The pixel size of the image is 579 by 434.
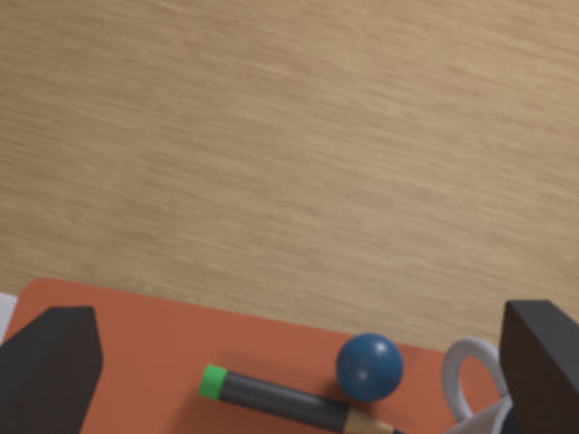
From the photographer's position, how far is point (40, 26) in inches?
61.82

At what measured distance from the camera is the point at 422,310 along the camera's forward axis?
1.319 metres

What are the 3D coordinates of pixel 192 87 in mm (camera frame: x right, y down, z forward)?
(-218, -290, 1527)

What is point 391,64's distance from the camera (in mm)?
1610

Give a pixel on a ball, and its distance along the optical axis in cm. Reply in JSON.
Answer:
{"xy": [369, 367], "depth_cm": 35.5}

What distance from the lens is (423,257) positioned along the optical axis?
1375 mm

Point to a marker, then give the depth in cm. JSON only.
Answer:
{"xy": [289, 403], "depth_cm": 36.3}

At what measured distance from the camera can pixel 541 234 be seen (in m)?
1.425

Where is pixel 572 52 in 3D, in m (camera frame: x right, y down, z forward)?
(0.722, -0.418, 1.682)

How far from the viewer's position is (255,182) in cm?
142.6

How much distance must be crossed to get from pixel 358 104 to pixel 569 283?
2.022ft

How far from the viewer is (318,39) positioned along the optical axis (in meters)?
1.627

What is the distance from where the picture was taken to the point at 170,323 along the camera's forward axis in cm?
39.8
